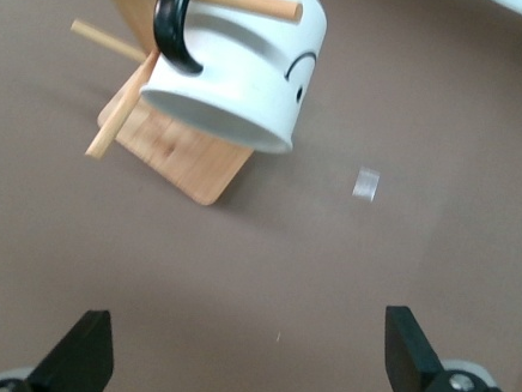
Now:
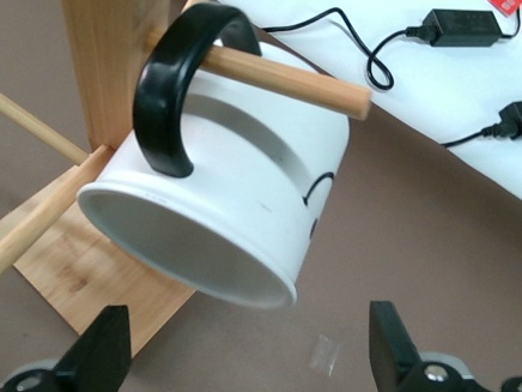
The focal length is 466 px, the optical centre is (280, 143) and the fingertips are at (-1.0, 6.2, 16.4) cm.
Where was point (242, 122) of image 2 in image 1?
[232, 29]
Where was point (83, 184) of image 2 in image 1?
[143, 82]
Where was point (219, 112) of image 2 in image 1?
[216, 24]
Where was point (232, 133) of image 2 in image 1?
[227, 38]
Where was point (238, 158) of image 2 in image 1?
[232, 56]
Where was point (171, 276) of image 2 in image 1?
[222, 139]
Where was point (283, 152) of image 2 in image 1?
[263, 46]
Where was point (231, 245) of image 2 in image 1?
[237, 116]
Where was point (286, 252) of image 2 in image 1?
[276, 115]
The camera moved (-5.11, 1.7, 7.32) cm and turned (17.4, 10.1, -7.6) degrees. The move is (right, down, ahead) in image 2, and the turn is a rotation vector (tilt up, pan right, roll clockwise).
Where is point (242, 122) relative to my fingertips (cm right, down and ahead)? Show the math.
Same point in image 1: (232, 29)
Lens distortion: small
Corrected for the turn = (232, 29) rotated by (-17.4, -10.1, 7.6) degrees = (155, 161)
Shift in x = 155 - 242 = -87 px
Pixels from centre = 155 - 280 = -125 px
Depth = (focal length · move right - pixels from centre · move ahead) / shift = (466 · (-5.11) - (-125) · 7.32) / (-87) = (-2381.26 - (-915)) / (-87) = -1466.26 / (-87) = 16.9 cm
Right of the camera = (x - centre x) · depth / focal length = (242 - 280) · 16.9 / 466 = -1.4 cm
Down from the camera = (y - centre y) · depth / focal length = (122 - 143) · 16.9 / 466 = -0.8 cm
From the fingertips = (right, down, depth) - fingertips = (-1.4, -0.8, 16.9) - (-1.0, 6.2, 16.4) = (-0.4, -7.0, 0.5) cm
Between the fingers? no
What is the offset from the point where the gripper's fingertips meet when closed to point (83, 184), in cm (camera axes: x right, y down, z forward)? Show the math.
Same point in image 1: (143, 82)
Lens distortion: small
Corrected for the turn = (143, 82) rotated by (-17.4, -10.1, 7.6) degrees = (48, 201)
Shift in x = 48 - 83 = -35 px
Pixels from centre = 48 - 280 = -232 px
Depth = (focal length · move right - pixels from centre · move ahead) / shift = (466 · (-5.11) - (-232) · 7.32) / (-35) = (-2381.26 - (-1698.24)) / (-35) = -683.02 / (-35) = 19.5 cm
Right of the camera = (x - centre x) · depth / focal length = (83 - 280) · 19.5 / 466 = -8.2 cm
Down from the camera = (y - centre y) · depth / focal length = (184 - 143) · 19.5 / 466 = 1.7 cm
From the fingertips = (right, down, depth) - fingertips = (-8.2, 1.7, 19.5) - (-1.0, 6.2, 16.4) = (-7.2, -4.5, 3.1) cm
Between the fingers? no
